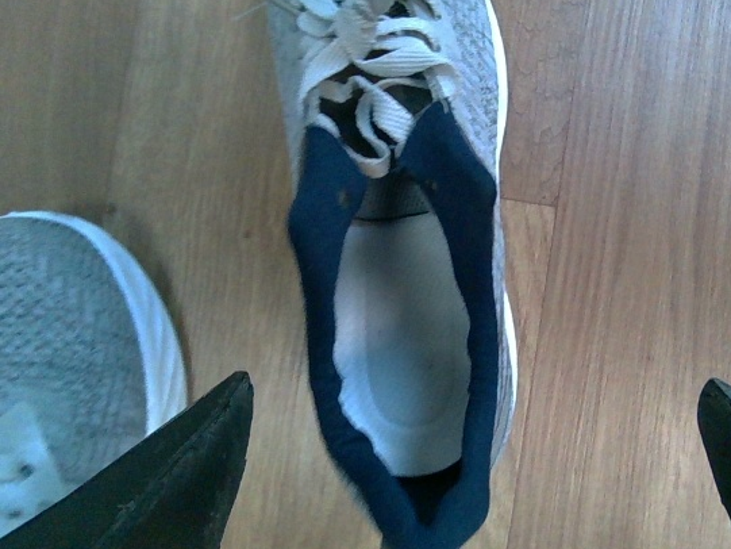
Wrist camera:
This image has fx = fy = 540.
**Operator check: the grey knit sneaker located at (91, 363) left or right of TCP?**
Left

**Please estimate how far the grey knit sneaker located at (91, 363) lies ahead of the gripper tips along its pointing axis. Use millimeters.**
83 mm

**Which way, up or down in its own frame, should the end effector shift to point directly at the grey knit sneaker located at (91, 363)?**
Down

